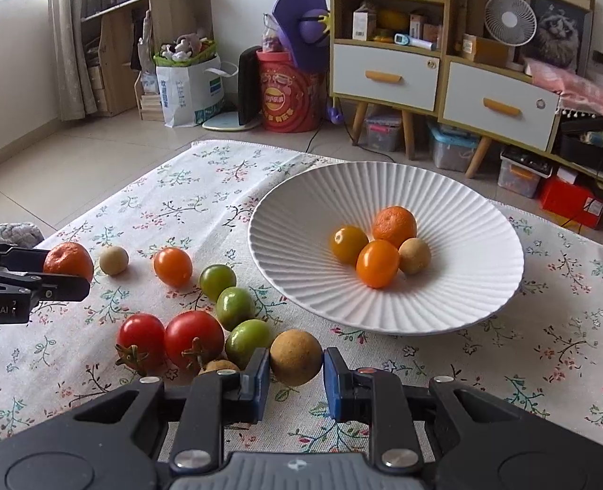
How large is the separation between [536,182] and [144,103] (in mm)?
1832

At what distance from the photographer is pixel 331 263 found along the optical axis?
10.57 inches

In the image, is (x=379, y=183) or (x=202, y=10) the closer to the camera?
(x=379, y=183)

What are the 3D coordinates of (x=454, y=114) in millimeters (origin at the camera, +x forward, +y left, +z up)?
(998, -489, 427)

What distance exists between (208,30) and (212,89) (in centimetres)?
40.2

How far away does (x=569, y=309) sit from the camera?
240 mm

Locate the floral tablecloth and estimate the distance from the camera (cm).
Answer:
[581,355], 19.9 cm

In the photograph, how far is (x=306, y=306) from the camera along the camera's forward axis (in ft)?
0.637

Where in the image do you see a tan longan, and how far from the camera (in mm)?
(113, 260), 276 mm

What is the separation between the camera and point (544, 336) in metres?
0.219

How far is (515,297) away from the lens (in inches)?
10.00

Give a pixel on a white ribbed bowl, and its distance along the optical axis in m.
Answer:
(463, 303), 0.206 m

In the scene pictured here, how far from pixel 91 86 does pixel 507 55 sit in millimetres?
2199

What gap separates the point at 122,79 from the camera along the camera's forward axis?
1.812 meters

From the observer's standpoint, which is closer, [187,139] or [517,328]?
[517,328]

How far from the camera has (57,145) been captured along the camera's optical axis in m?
1.600

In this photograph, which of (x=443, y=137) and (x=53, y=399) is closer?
(x=53, y=399)

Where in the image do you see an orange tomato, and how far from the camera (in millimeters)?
(173, 267), 260 millimeters

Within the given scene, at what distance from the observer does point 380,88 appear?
107.3cm

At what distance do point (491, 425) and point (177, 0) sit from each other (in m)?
1.927

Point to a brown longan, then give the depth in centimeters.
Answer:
(296, 356), 13.0 centimeters

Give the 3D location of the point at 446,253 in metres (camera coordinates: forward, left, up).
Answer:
(0.269, -0.118, -0.006)
